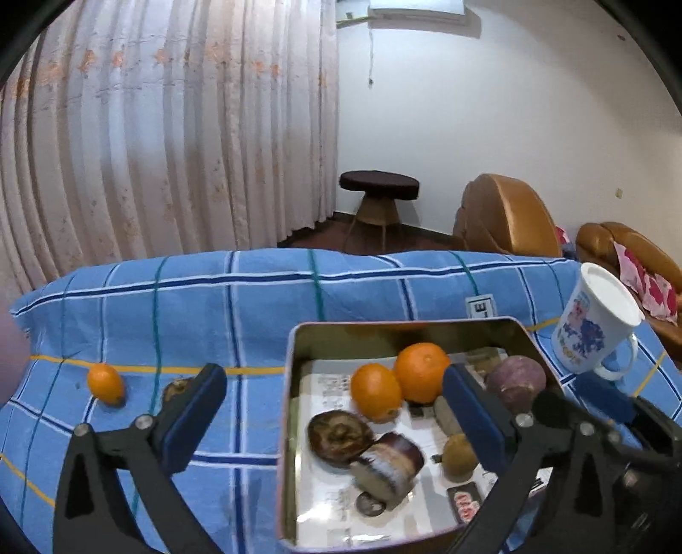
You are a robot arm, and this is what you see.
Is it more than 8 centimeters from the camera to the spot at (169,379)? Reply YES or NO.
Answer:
YES
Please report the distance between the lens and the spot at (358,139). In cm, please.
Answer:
It's 204.1 centimeters away.
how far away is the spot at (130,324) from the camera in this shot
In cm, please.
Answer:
Somewhere near 19.3 centimeters.
